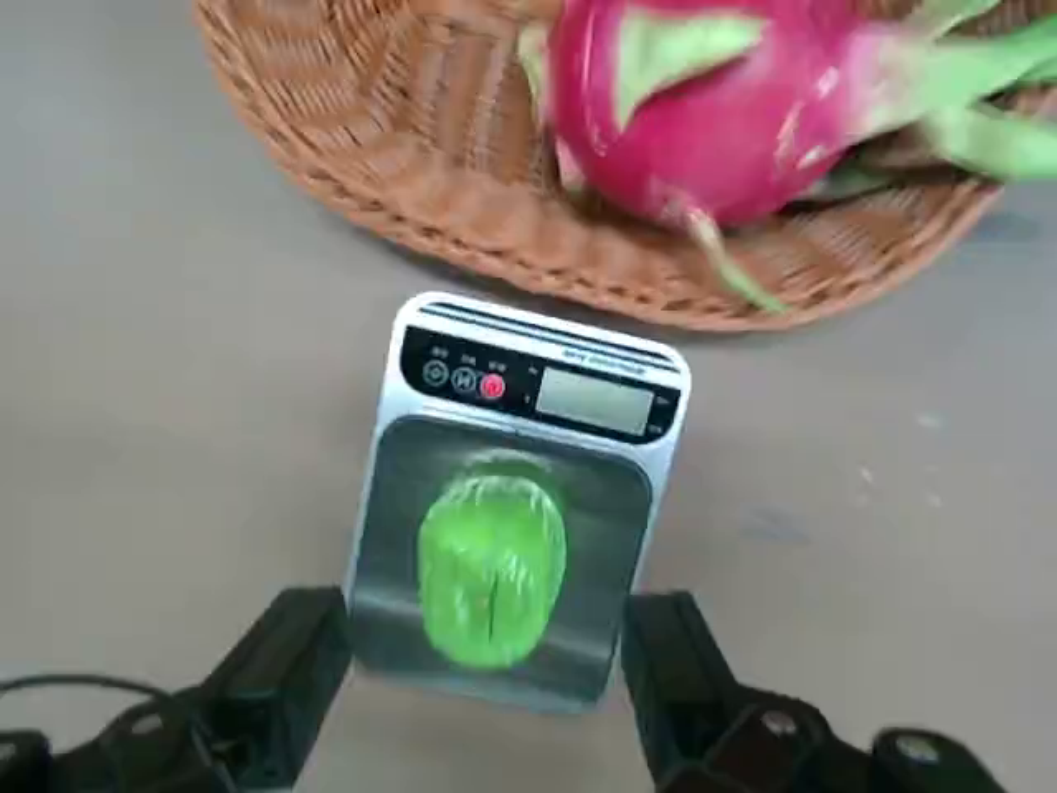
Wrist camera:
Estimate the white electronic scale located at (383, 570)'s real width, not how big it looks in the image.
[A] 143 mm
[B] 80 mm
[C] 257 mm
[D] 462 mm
[A] 143 mm

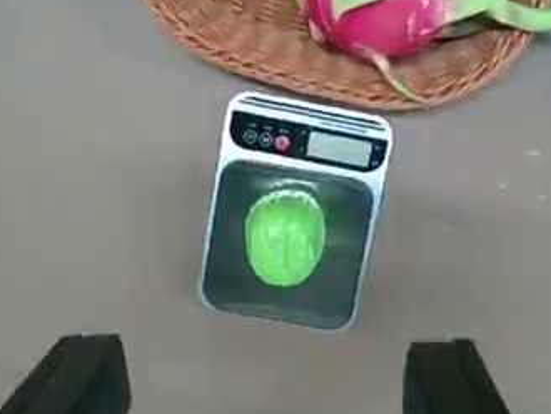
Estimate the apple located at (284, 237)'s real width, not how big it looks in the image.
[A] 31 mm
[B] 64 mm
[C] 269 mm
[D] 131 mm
[B] 64 mm

